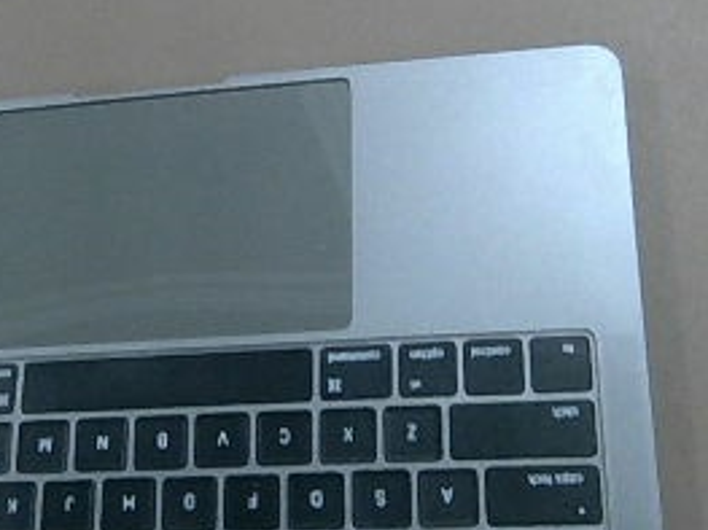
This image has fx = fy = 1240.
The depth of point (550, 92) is 0.40m.
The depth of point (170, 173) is 0.41m.
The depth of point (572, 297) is 0.37m.
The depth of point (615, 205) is 0.38m.
